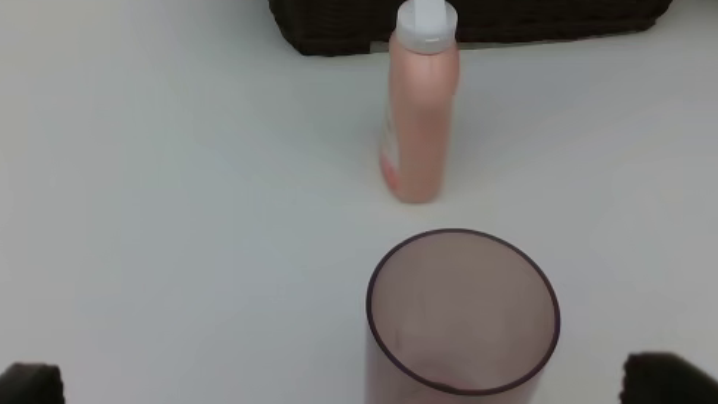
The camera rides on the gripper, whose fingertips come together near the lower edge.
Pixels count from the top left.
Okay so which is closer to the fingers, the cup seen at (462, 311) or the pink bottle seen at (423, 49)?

the cup

